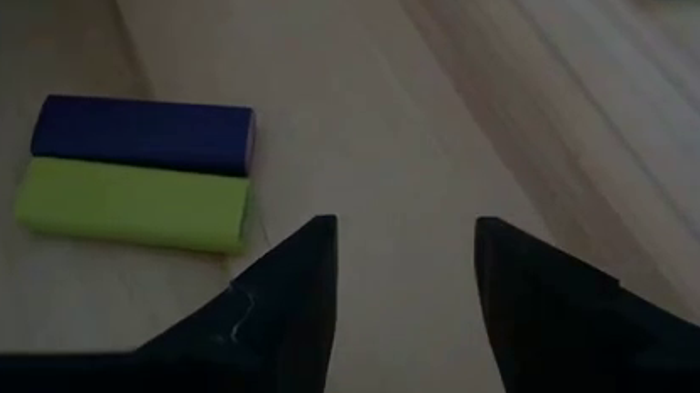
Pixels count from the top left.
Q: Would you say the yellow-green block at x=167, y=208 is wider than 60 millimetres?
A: No.
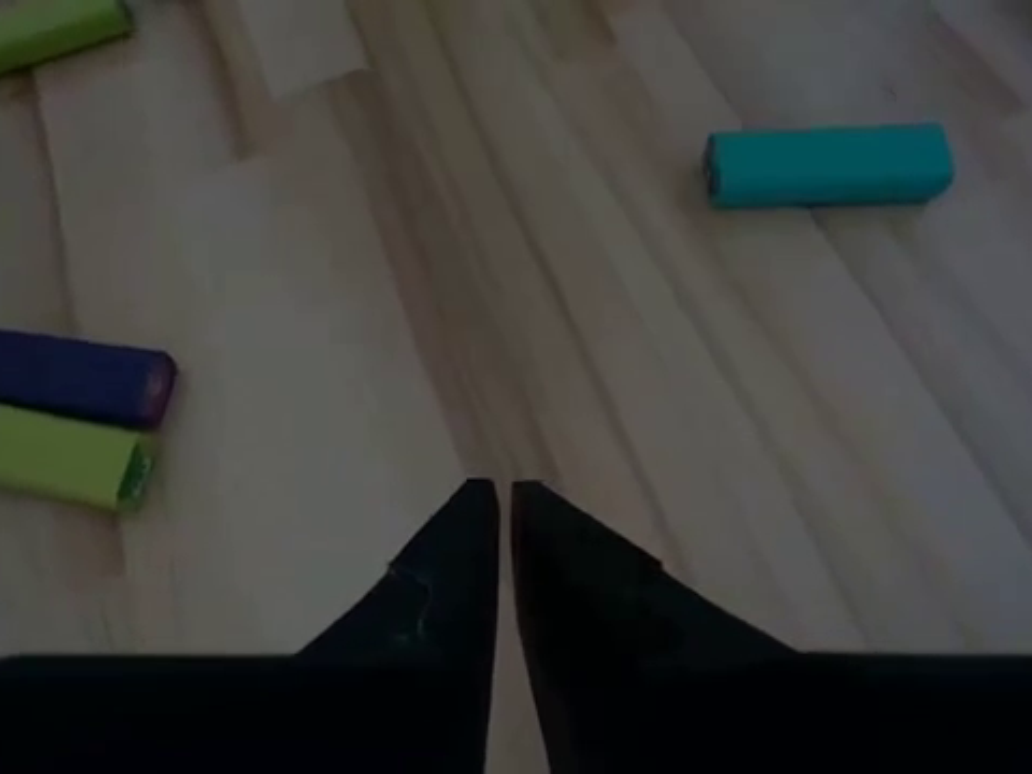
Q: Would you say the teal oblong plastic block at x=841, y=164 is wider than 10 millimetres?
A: Yes.
